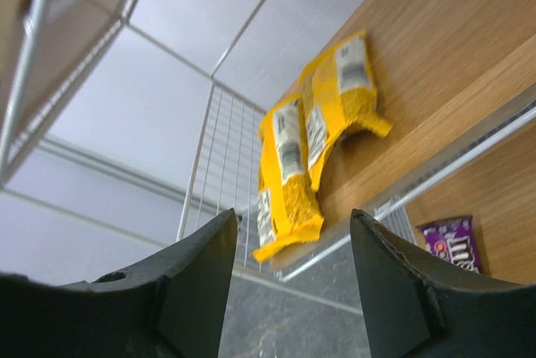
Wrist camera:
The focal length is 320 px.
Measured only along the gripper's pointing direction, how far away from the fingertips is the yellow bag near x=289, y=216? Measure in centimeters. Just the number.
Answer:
2.8
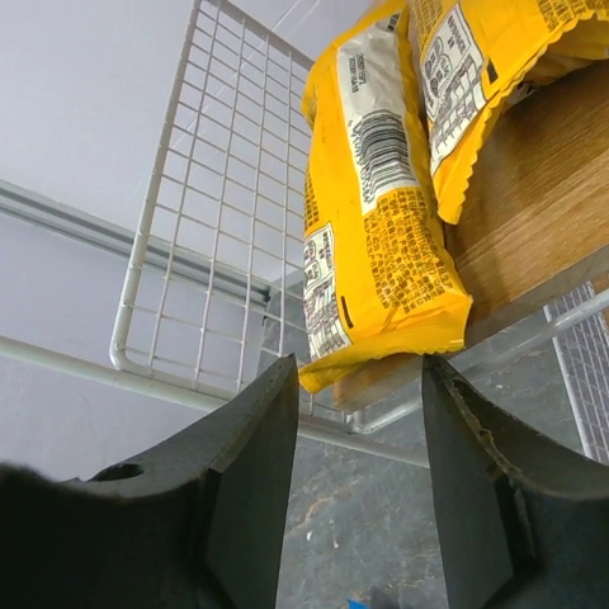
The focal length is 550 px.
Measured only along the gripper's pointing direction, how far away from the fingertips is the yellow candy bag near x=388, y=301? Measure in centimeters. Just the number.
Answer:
0.9
